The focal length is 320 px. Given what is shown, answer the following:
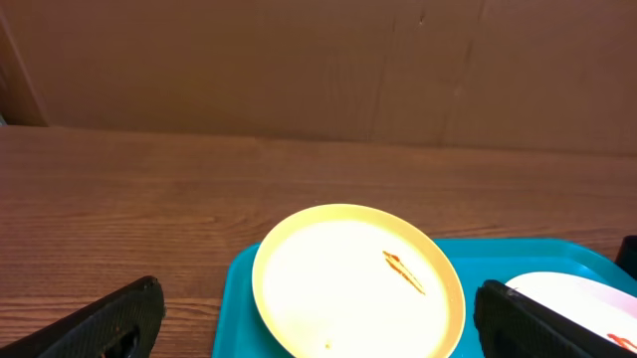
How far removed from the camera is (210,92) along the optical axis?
56.4 centimetres

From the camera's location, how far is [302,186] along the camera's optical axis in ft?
1.549

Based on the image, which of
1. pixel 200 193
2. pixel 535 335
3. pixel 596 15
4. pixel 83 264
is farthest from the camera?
pixel 596 15

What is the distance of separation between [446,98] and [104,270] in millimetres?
577

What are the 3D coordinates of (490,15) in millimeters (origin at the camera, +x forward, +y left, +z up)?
(521, -277, 269)

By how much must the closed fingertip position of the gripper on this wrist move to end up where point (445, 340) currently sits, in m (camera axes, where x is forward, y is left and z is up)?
(0.163, -0.101, -0.096)

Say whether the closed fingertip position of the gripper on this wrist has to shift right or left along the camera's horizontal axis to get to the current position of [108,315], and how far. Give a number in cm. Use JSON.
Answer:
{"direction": "left", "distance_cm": 4.6}

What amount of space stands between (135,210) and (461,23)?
0.559m

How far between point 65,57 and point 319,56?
0.417 m

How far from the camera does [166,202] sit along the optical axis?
0.413m

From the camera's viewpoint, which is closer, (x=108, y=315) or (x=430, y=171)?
(x=108, y=315)

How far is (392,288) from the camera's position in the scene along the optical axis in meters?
0.305

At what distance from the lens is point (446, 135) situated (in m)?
0.635

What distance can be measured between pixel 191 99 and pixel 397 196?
0.391 metres

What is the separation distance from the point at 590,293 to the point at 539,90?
421 mm

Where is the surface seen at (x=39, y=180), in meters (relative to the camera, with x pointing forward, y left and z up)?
(0.431, 0.379, -0.001)

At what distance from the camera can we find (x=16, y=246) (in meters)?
0.329

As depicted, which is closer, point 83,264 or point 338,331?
point 338,331

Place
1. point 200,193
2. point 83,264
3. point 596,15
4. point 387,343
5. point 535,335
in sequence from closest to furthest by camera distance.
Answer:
point 535,335 → point 387,343 → point 83,264 → point 200,193 → point 596,15

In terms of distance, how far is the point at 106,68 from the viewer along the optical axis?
21.04 inches

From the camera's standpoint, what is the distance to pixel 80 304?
0.278 m

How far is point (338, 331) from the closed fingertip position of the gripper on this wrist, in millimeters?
195

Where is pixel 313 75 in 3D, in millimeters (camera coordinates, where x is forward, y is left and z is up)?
(555, 13, 180)

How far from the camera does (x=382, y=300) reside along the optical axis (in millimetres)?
296

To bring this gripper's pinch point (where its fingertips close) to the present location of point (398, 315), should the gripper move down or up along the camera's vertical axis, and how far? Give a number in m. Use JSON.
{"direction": "down", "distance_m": 0.086}

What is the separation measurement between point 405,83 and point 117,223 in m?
0.488

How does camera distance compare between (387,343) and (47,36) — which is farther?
(47,36)
